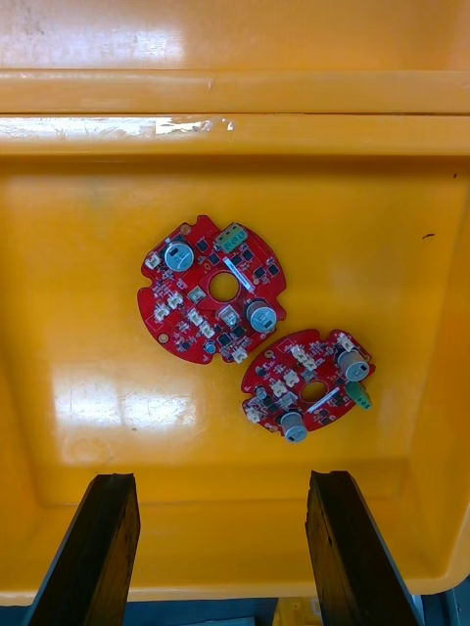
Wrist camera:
- Right or left: which direction should I push the yellow bin at [356, 151] to close its gap with the photo's centre line?
(A) left (B) right
- A
- From the viewpoint of someone looking back toward the camera, is the yellow bin at [356, 151] on their left or right?
(A) left (B) right
- A
